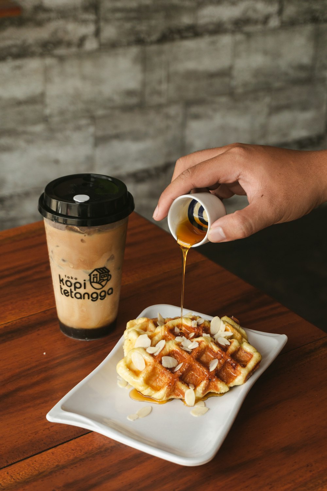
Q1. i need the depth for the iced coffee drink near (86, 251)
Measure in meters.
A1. 0.80 m

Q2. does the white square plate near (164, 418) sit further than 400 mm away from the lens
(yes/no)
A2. yes

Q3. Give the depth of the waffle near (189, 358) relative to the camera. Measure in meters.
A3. 0.77 m

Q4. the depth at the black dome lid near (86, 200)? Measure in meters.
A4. 0.78 m

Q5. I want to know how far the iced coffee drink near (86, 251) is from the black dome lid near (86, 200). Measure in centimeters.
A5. 5 cm

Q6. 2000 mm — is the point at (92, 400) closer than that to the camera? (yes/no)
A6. yes

